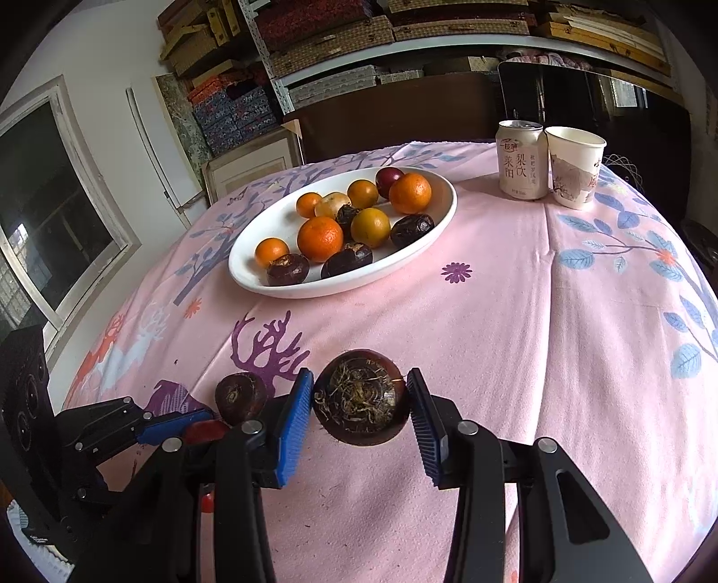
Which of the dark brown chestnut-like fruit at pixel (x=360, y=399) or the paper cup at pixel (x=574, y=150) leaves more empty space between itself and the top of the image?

The dark brown chestnut-like fruit

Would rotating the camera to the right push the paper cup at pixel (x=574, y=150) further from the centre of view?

No

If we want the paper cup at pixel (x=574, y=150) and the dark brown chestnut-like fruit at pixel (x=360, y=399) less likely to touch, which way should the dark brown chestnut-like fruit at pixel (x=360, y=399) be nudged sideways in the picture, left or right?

Left

